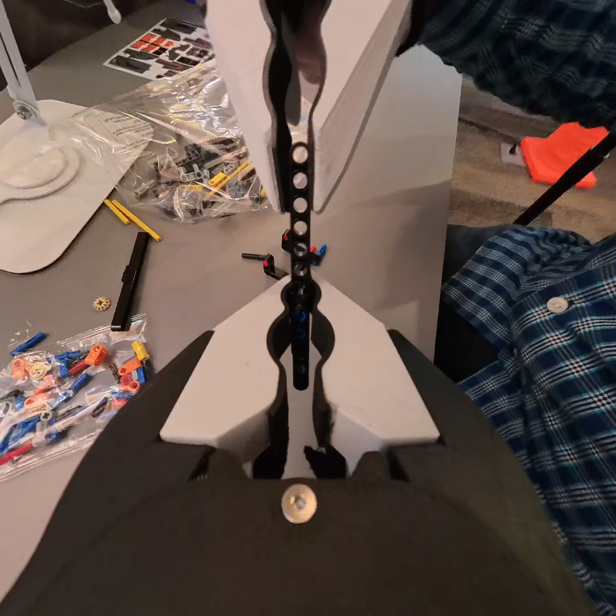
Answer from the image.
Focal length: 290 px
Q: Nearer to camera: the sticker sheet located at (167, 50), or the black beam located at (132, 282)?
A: black beam
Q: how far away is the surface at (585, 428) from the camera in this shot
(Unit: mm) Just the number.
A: 170
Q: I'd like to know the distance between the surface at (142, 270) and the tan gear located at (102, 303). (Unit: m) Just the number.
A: 0.043
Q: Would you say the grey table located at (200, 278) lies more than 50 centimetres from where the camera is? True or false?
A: False.
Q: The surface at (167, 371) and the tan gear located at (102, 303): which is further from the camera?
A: tan gear located at (102, 303)
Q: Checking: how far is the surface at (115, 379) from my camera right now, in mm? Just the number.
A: 215
